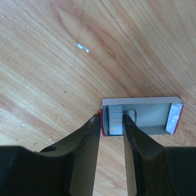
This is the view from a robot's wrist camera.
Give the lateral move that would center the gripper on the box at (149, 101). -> right by 3.2 cm
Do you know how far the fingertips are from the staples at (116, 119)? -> 0.6 cm
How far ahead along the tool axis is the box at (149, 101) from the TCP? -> 0.5 cm
